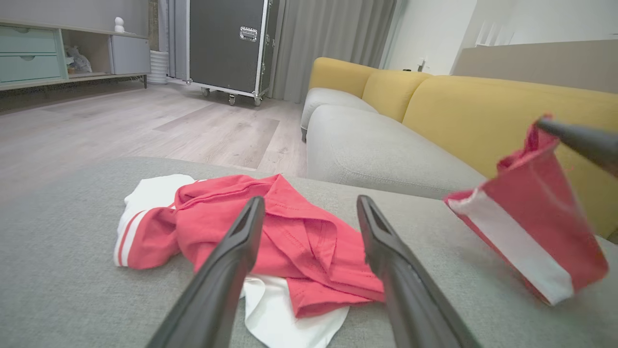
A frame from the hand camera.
[request] Give the depth of the sofa at [386, 149] relative to the camera.
[reply] 736 mm
[request] Could you tell me how far apart the sofa at [386, 149] and the surface at [387, 24] really are?
[reply] 3157 mm
[request] Give an estimate of the distance between the surface at [88, 283] and the surface at [246, 94].
[reply] 2468 mm
